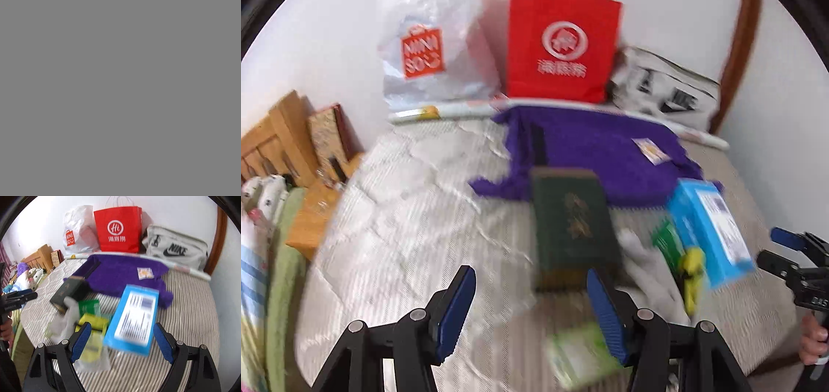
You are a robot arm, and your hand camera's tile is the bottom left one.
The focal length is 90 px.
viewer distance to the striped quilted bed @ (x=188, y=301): 26.8 cm
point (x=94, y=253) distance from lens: 43.7 cm
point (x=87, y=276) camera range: 36.0 cm
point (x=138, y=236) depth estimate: 37.5 cm
